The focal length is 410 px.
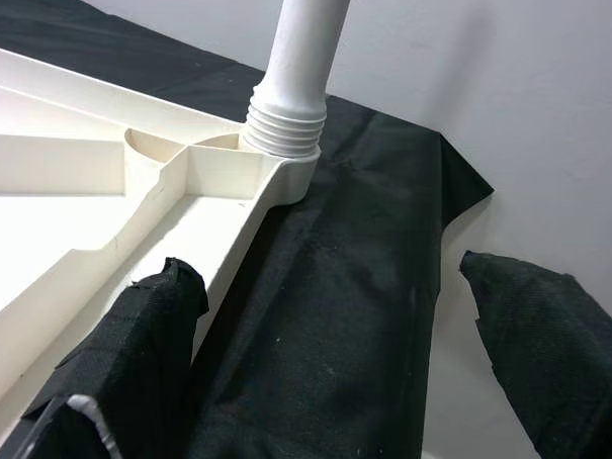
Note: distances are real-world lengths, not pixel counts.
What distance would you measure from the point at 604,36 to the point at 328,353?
47.3 cm

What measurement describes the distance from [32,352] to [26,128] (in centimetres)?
19.4

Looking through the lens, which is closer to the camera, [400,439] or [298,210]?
[400,439]

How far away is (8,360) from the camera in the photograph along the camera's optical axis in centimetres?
13.7

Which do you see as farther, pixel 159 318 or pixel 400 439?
pixel 400 439

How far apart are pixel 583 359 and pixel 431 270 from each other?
0.220 metres

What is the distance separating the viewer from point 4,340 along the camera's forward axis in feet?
0.439

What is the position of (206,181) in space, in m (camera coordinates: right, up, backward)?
(-0.065, 0.032, -0.273)

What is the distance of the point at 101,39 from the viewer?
0.517 meters

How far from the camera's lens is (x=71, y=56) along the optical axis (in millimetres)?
440

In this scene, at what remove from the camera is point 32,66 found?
0.309 m

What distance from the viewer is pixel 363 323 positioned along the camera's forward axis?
22.2cm

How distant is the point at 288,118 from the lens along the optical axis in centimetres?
27.7

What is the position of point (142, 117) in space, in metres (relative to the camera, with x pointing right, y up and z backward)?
(-0.122, 0.083, -0.306)

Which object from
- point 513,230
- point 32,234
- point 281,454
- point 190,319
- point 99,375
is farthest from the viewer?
point 513,230

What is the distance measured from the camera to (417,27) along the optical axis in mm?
495

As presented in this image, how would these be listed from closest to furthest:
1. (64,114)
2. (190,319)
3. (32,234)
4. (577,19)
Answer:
(190,319), (32,234), (64,114), (577,19)

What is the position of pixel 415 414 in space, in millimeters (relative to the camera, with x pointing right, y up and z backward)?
(48, -82, -182)

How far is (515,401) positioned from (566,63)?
50.3 cm

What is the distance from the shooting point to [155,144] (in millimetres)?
259

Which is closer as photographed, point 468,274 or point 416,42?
point 468,274

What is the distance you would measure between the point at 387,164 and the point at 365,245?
0.160 m

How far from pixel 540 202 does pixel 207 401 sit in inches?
20.42
